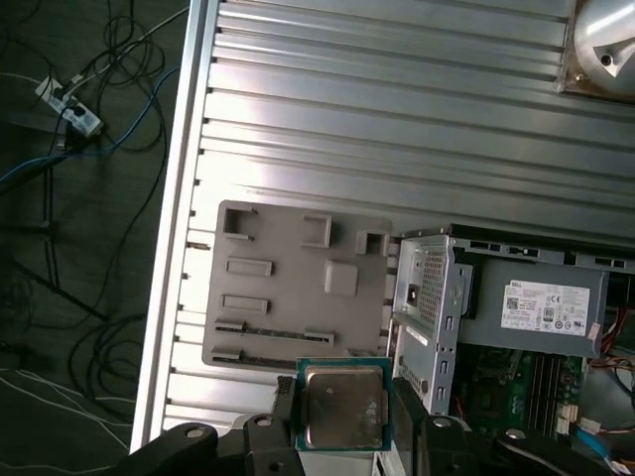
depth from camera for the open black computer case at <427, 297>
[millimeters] 405 millimeters from the camera.
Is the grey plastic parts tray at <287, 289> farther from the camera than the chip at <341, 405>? Yes.
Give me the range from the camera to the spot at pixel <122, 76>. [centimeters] Somewhere near 133.8 centimeters.
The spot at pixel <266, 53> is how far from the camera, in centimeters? I'd estimate 50.6 centimeters.
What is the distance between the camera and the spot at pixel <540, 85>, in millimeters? It's 515 millimeters away.
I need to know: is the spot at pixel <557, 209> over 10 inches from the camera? Yes.
